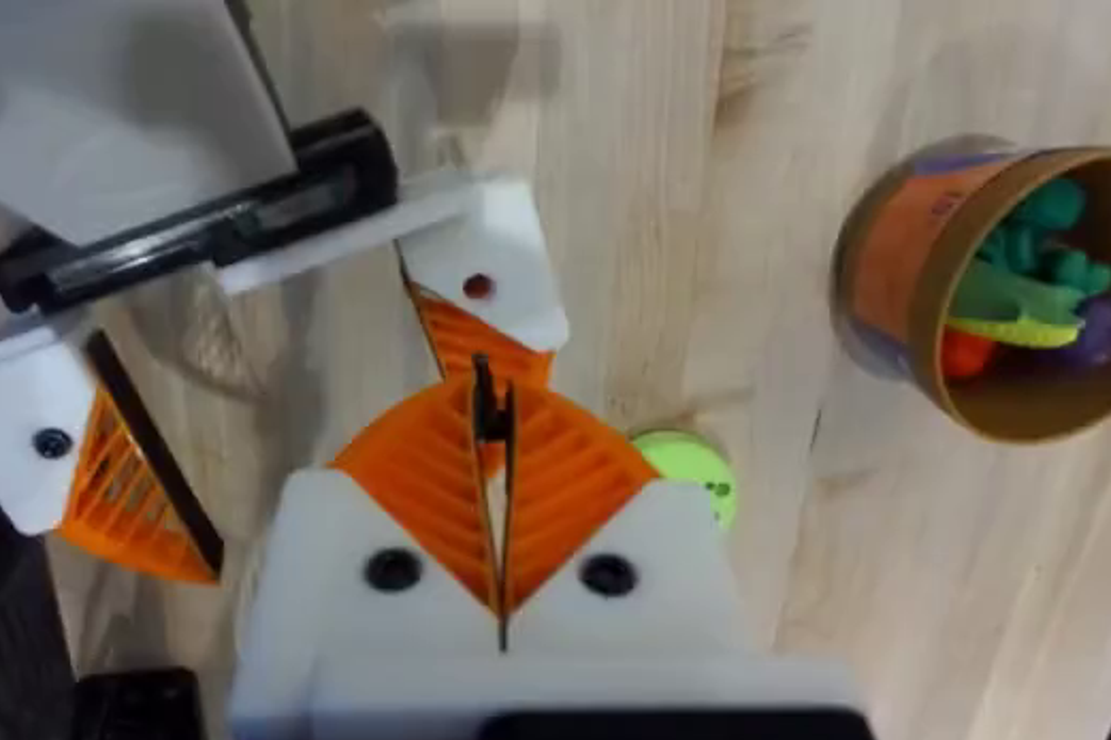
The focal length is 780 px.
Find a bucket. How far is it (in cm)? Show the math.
Location: (924, 220)
Edge pixels: (994, 152), (994, 438)
Size in pixels = 438 − 152 = 286 px
Real size ≈ 13.8 cm
Depth = focal length × real size ÷ size in pixels = 780 × 13.8 ÷ 286 = 37.6 cm
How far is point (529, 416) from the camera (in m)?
0.18
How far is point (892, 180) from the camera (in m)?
0.42
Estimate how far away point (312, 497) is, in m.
0.16
